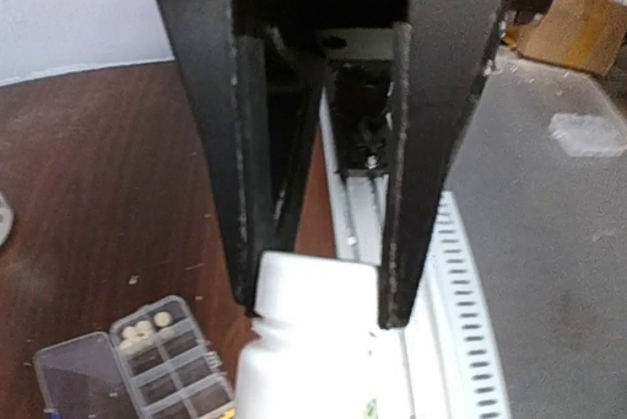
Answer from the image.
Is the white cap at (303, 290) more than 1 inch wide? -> No
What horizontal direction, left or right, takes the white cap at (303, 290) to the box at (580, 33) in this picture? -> Right
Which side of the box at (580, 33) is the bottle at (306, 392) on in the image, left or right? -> Left
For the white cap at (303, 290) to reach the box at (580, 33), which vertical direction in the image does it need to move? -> Up
